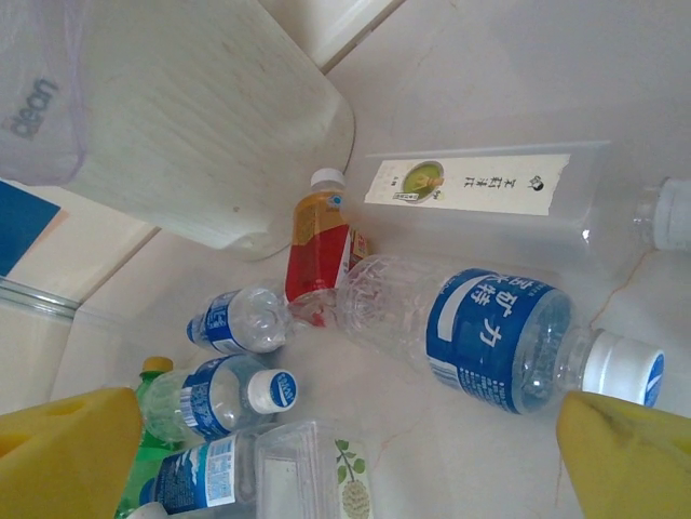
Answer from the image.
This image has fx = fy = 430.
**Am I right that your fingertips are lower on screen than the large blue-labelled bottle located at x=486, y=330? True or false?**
True.

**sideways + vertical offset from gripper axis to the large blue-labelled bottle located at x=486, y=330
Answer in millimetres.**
60 mm right and 38 mm down.

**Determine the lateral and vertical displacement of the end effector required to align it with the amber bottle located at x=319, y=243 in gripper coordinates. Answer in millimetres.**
21 mm left and 53 mm down.

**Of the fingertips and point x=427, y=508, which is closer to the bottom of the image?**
Point x=427, y=508.

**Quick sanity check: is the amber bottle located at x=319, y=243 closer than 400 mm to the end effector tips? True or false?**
True.

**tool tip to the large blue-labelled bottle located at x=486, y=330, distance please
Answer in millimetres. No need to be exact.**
108 mm.

